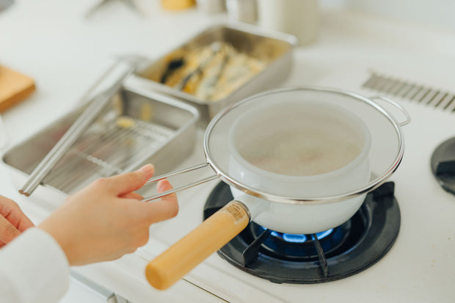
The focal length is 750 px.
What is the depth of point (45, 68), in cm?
117.7
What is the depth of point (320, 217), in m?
0.734
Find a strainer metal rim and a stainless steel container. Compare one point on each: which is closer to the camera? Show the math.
Strainer metal rim: at (304, 200), depth ≈ 67.9 cm
Stainless steel container: at (241, 43), depth ≈ 117.2 cm
Comparison: 67.9 < 117.2
Answer: strainer metal rim
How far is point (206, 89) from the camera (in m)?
1.054
